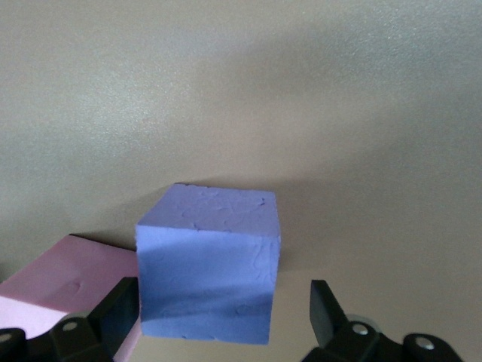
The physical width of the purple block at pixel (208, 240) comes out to 6.0 centimeters.
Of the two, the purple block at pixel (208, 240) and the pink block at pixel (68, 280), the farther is the pink block.
